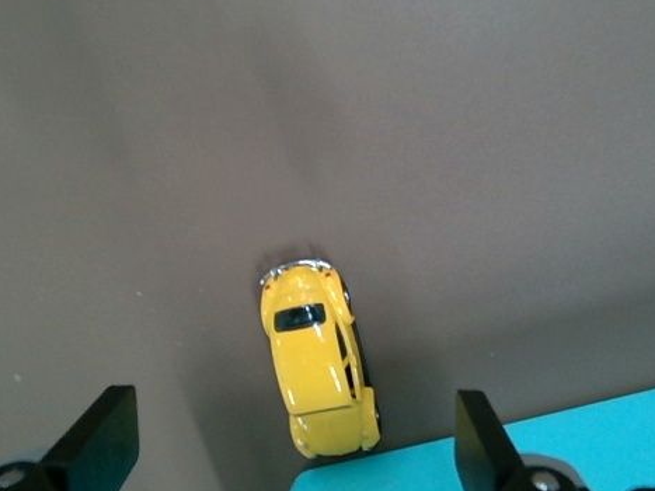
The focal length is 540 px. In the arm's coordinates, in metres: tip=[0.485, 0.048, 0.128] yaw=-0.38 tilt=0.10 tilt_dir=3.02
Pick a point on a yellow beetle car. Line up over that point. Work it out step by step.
Yellow beetle car: pixel (307, 314)
Spot straight below the gripper: (335, 290)
Gap right in the image ≈ -0.013 m
Gap up in the image ≈ -0.008 m
Image right, in the arm's axes = (cos(yaw), sin(yaw)) = (cos(-0.38), sin(-0.38)) = (0.929, -0.371)
Image up, in the arm's axes = (-sin(yaw), cos(yaw)) = (0.371, 0.929)
Move = gap right × image right + gap up × image up = -0.013 × (0.929, -0.371) + (-0.008) × (0.371, 0.929) = (-0.015, -0.003) m
Target = tip + move = (0.485, 0.048) + (-0.015, -0.003) = (0.470, 0.045) m
Distance to move = √((-0.015)² + (-0.003)²) = 0.015 m
Lined up before the move (within 0.02 m)? 0.015 < 0.02, so yes
